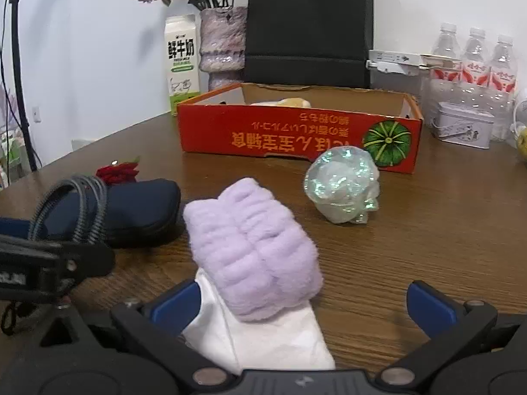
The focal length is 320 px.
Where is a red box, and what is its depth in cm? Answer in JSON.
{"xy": [222, 121], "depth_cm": 40.3}
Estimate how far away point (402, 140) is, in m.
0.366
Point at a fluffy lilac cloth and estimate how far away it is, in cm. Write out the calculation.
Position in the image: (248, 243)
Edges: (210, 278), (294, 219)
Size in pixels = sqrt((294 - 210)^2 + (278 - 219)^2) = 103 px
Actual size ≈ 5.4 cm
Depth = focal length * actual size / size in pixels = 320 * 5.4 / 103 = 16.8 cm
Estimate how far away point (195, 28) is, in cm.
62.3
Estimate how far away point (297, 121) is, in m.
0.383
